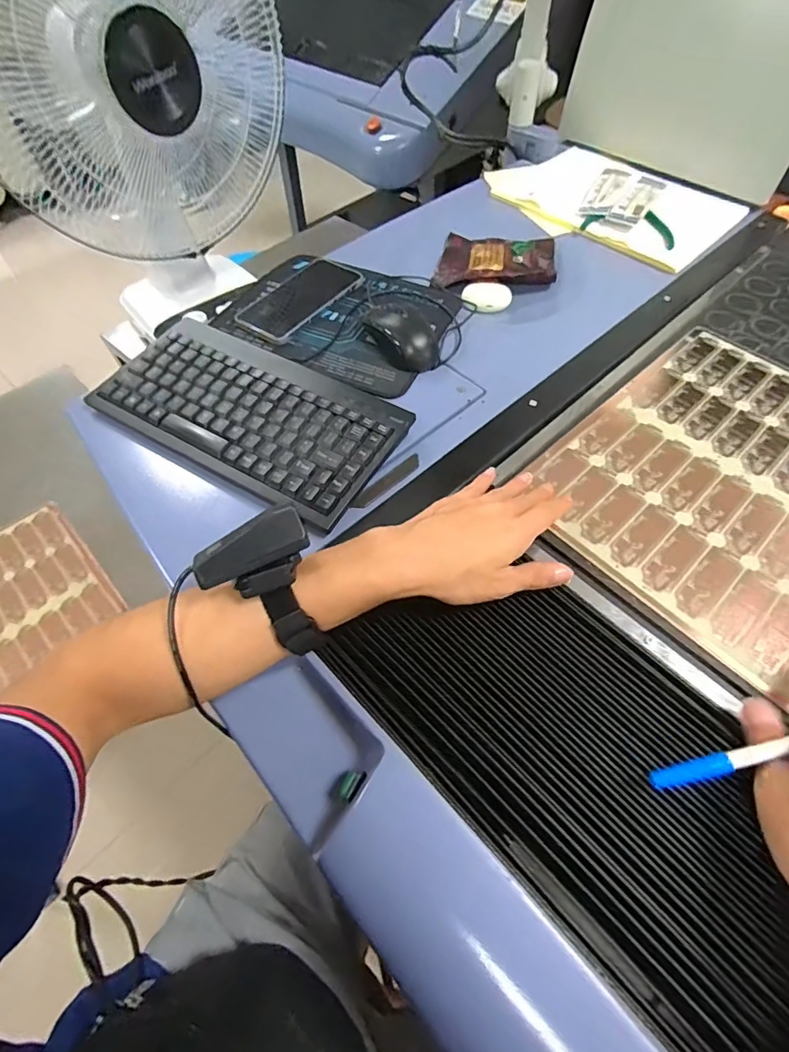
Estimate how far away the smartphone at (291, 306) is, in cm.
57.7
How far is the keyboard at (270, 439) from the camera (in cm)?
46.3
